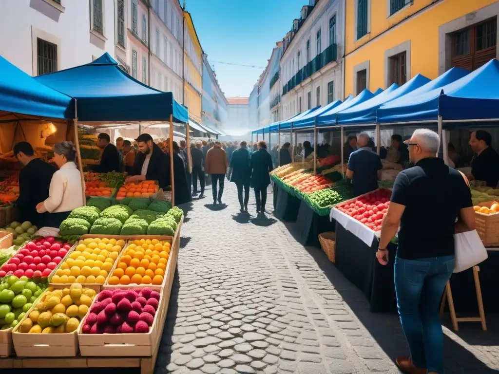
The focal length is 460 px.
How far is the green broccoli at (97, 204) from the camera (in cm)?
695.9
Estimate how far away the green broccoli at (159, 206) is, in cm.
714.1
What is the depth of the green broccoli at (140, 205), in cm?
707.4
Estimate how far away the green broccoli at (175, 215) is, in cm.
712.5
